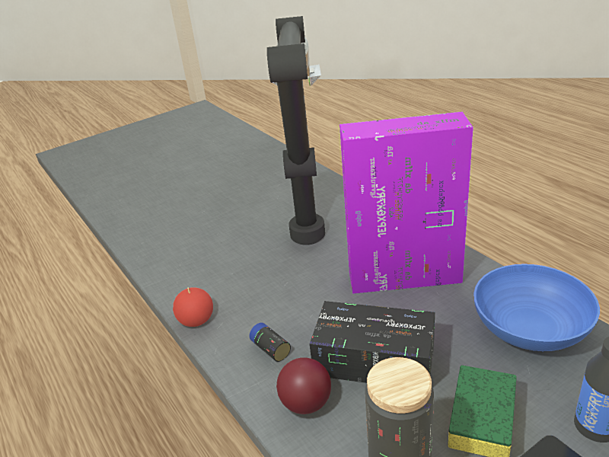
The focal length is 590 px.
Q1. how far away is the box at (406, 200) from the camera in this shot
(Unit: cm)
A1. It's about 90 centimetres away.

Q2. how far away is the jar at (399, 409) from the camera in this shot
(Unit: cm)
A2. It's about 62 centimetres away.

Q3. how far away is the sponge at (483, 412) from the camera in this shot
(Unit: cm)
A3. It's about 73 centimetres away.

Q4. how far away is the bowl at (536, 307) from the camera in this shot
(Unit: cm)
A4. It's about 92 centimetres away.

